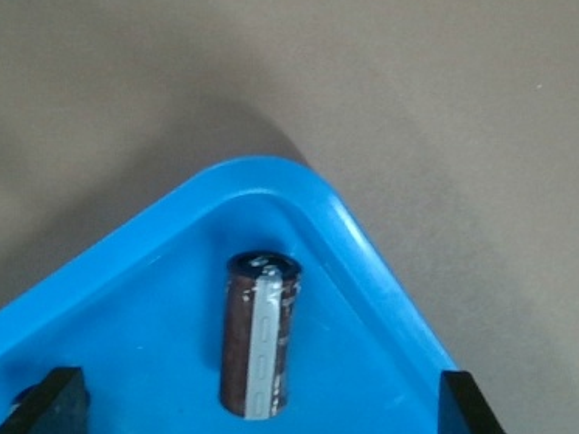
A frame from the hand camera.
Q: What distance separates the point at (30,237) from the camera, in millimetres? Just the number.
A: 243
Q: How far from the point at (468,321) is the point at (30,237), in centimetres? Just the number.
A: 19.1
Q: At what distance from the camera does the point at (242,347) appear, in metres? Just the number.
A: 0.232
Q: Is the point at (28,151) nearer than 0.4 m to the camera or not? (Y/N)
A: Y
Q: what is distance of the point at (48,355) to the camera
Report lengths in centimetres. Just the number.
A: 25.7
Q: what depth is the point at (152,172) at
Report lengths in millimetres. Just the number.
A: 239
